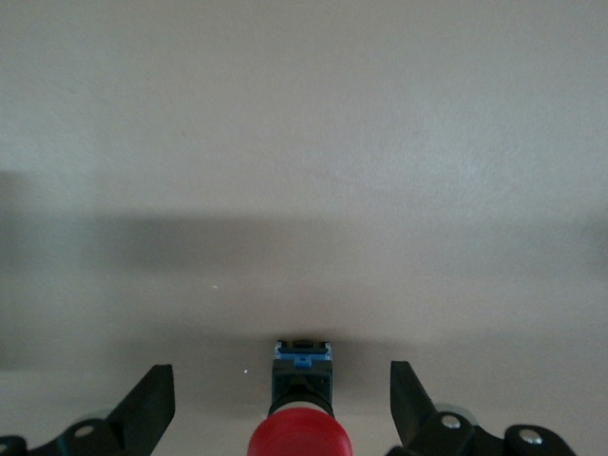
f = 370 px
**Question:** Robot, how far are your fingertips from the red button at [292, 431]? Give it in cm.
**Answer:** ~3.3 centimeters

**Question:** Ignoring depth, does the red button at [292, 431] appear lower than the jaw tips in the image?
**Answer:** yes

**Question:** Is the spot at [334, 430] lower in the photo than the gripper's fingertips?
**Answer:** yes

